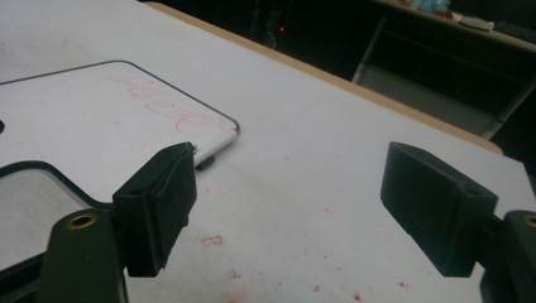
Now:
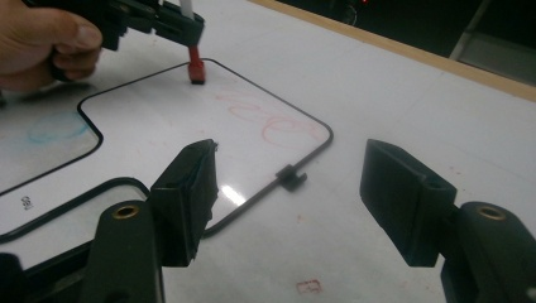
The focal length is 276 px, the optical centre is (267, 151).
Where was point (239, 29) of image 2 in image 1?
[158, 38]
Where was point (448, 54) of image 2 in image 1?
[349, 79]
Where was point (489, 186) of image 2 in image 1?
[356, 165]
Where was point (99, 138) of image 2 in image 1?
[0, 126]
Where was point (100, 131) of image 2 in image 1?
[1, 120]
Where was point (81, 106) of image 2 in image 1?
out of view
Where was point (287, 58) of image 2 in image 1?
[203, 66]
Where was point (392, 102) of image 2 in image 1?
[291, 106]
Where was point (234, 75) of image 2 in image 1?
[151, 76]
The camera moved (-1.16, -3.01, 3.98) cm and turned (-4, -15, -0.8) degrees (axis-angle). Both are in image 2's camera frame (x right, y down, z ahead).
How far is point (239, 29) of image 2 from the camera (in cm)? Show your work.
Same point in image 1: (158, 38)
Lens distortion: small
Without the rotation = (158, 38) rotated by (4, 15, 0.8) degrees = (235, 22)
Shift in y = 22 - 29 = -7 px, too small to triangulate
Depth ≈ 42.3 cm
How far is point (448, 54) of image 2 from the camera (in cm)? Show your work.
Same point in image 1: (349, 79)
Lens distortion: small
Without the rotation = (349, 79) rotated by (4, 15, 0.8) degrees = (441, 49)
Shift in x = 441 - 448 = -7 px, too small to triangulate
Depth ≈ 143.8 cm
